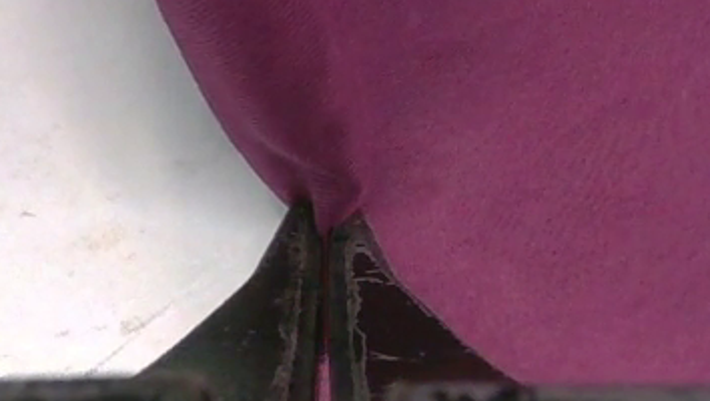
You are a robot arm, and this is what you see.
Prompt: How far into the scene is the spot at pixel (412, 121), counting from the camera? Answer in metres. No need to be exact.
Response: Its depth is about 0.14 m.

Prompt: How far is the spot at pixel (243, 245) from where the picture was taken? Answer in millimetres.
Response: It's about 144 mm away.

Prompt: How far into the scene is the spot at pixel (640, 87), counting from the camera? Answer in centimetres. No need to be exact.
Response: 17 cm from the camera.

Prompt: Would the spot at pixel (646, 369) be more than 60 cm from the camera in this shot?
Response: no

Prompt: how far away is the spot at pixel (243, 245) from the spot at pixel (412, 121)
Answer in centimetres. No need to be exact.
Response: 3 cm

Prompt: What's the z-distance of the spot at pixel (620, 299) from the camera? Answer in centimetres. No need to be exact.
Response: The camera is 21 cm from the spot at pixel (620, 299).

